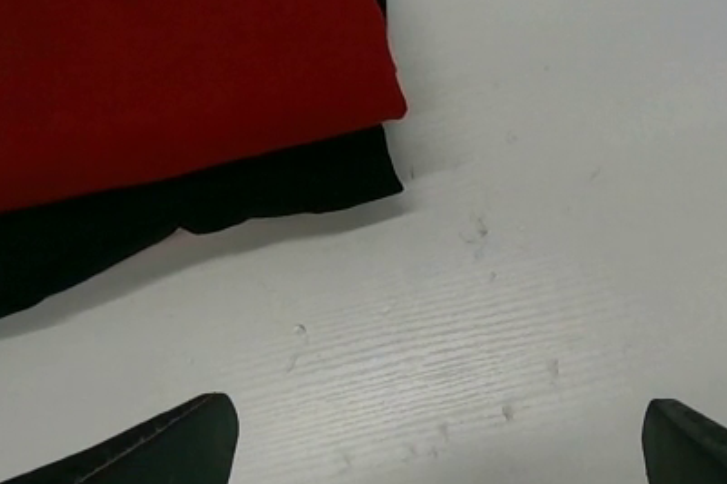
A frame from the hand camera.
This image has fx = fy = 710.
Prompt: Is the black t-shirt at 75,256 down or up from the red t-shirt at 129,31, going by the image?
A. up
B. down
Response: B

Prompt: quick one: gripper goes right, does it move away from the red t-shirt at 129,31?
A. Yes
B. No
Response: A

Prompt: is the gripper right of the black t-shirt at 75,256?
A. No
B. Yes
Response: B

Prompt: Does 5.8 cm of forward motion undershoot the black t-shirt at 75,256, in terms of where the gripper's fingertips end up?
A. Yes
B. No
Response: A

